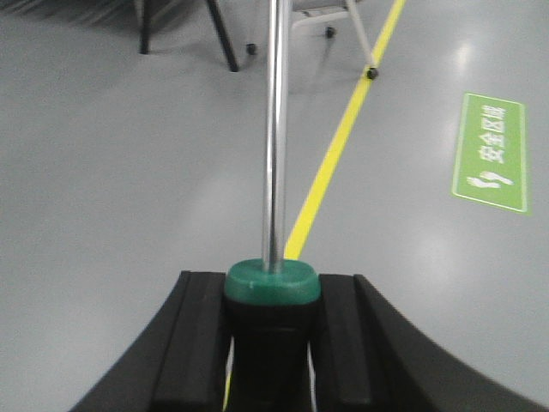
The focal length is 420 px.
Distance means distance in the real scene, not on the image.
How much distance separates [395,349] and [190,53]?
2519mm

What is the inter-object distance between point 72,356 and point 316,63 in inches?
71.24

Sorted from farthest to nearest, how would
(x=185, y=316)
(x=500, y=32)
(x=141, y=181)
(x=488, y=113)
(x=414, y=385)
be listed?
(x=500, y=32) > (x=488, y=113) > (x=141, y=181) > (x=185, y=316) > (x=414, y=385)

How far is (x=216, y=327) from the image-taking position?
0.092 meters

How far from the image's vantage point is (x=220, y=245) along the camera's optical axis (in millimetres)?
1477

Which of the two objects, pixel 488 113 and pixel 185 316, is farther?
pixel 488 113

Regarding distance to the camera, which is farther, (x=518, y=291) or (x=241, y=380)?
(x=518, y=291)

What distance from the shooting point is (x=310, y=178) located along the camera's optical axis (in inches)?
67.22

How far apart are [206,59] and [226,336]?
2422 millimetres

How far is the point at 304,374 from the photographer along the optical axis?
0.368 feet

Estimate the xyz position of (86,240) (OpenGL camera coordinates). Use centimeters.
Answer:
(-65.1, -17.5, -148.5)

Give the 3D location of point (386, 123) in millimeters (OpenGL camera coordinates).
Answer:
(517, 311, -1972)

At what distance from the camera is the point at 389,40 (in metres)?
2.541

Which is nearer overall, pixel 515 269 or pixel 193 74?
pixel 515 269

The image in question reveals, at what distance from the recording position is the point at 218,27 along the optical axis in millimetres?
2122

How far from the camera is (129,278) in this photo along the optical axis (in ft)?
4.537

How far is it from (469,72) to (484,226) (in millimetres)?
1103

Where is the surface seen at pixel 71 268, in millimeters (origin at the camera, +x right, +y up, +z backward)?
(-664, -255, -1407)

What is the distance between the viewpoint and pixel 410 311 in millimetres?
1303

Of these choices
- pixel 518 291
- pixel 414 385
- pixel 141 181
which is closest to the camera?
pixel 414 385

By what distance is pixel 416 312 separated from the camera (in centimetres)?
131.0

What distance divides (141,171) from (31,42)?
1.400 metres

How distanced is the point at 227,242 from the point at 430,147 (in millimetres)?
990
